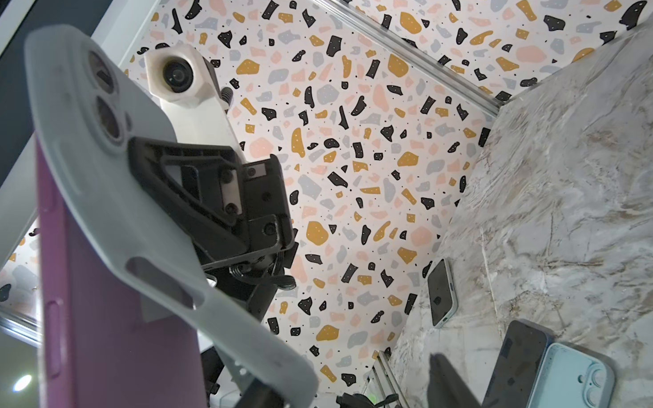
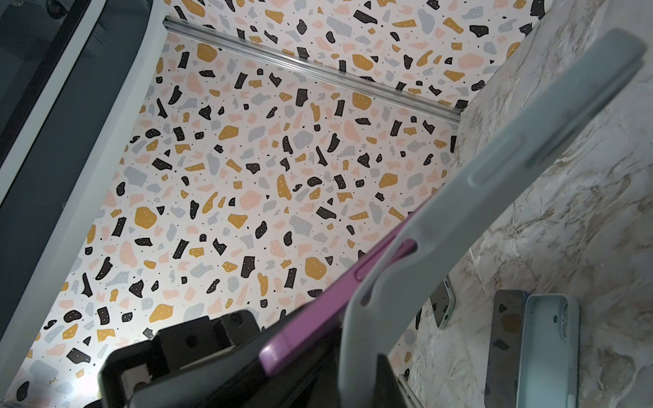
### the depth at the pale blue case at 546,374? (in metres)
0.296 meters

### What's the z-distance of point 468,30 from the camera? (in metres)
0.638 meters

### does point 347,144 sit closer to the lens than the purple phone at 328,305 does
nope

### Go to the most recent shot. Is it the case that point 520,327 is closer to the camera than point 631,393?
nope

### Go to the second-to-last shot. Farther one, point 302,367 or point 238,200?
point 238,200

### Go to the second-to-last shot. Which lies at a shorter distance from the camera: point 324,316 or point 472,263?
point 472,263

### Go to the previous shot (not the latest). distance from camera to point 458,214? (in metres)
0.727 meters

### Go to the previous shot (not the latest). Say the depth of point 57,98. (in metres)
0.098 meters

